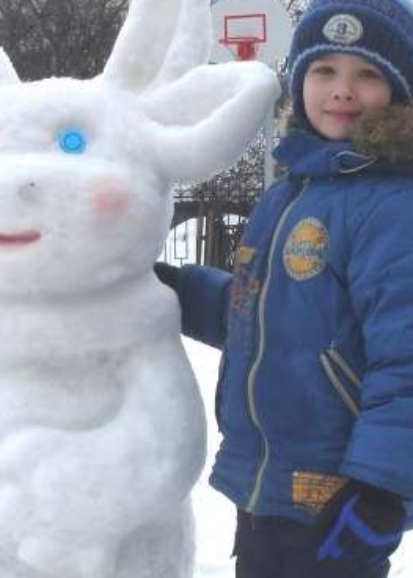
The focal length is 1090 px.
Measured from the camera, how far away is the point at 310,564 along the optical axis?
1951mm

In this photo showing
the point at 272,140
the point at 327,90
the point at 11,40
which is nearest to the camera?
the point at 327,90

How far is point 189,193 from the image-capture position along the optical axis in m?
9.11

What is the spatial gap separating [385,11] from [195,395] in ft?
2.61

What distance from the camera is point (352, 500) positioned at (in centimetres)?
177

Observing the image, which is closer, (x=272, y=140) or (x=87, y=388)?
(x=87, y=388)

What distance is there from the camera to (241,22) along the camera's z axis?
14.0 feet

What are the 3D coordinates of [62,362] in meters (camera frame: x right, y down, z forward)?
(-0.27, 0.13, 2.00)

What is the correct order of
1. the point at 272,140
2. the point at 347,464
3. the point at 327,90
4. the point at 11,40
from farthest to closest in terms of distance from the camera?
the point at 11,40
the point at 272,140
the point at 327,90
the point at 347,464

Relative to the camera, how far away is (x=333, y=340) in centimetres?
194

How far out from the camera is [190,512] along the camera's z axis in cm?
219

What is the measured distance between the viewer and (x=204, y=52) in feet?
7.41

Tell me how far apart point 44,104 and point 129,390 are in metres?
0.55

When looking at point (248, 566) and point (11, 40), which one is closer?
point (248, 566)

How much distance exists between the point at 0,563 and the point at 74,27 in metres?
5.02

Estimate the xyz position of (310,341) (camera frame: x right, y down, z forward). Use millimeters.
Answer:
(186, 95, 1950)

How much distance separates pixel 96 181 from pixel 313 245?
0.40m

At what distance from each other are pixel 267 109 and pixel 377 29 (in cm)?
25

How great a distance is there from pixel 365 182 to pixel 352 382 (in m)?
0.36

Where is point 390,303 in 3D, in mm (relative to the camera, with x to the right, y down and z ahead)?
(307, 26, 1826)

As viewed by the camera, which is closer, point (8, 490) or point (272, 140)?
point (8, 490)

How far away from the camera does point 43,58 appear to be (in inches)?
266

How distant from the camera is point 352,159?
1981 millimetres
